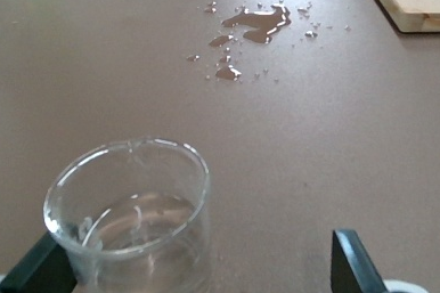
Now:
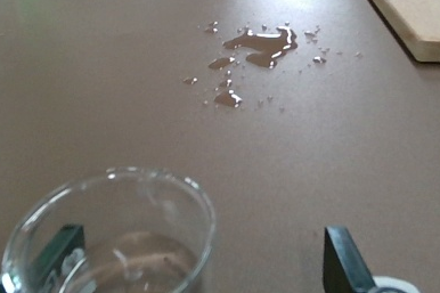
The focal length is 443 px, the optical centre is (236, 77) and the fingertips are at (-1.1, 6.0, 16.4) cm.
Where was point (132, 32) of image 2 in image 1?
[136, 15]
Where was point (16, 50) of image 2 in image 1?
[30, 36]
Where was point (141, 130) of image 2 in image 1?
[150, 104]
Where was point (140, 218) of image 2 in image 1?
[148, 181]
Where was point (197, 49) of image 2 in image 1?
[198, 28]
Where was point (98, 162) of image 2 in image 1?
[111, 135]
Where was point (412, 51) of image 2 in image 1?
[396, 23]
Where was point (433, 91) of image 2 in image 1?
[414, 59]
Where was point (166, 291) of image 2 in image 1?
[171, 231]
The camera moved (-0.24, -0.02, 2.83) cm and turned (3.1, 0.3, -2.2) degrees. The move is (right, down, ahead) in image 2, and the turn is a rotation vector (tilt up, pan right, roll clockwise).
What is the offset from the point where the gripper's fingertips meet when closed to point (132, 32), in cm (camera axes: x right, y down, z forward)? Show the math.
In image 1: (136, 15)
Lens distortion: small
With the camera's turn undone = (136, 15) rotated by (-3.1, -0.3, 2.2) degrees = (136, 35)
Disparity in x = 136 - 132 = 4 px, too small to triangulate
Depth ≈ 37.3 cm
Right of the camera = (x - centre x) · depth / focal length = (132 - 236) · 37.3 / 443 = -8.8 cm
Down from the camera = (y - centre y) · depth / focal length = (32 - 77) · 37.3 / 443 = -3.8 cm
From the fingertips = (right, down, depth) - fingertips = (-8.8, -3.8, 37.3) - (-1.1, 6.0, 16.4) = (-7.7, -9.8, 20.9) cm
Between the fingers? no
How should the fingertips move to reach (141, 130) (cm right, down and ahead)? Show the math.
In image 1: (150, 104)
Lens distortion: small
With the camera's turn undone = (150, 104) rotated by (-3.1, -0.3, 2.2) degrees = (146, 125)
Disparity in x = 146 - 141 = 5 px, too small to triangulate
Depth ≈ 24.6 cm
Right of the camera = (x - centre x) · depth / focal length = (141 - 236) · 24.6 / 443 = -5.3 cm
Down from the camera = (y - centre y) · depth / focal length = (130 - 77) · 24.6 / 443 = 2.9 cm
From the fingertips = (right, down, depth) - fingertips = (-5.3, 2.9, 24.6) - (-1.1, 6.0, 16.4) = (-4.2, -3.1, 8.2) cm
Between the fingers? no
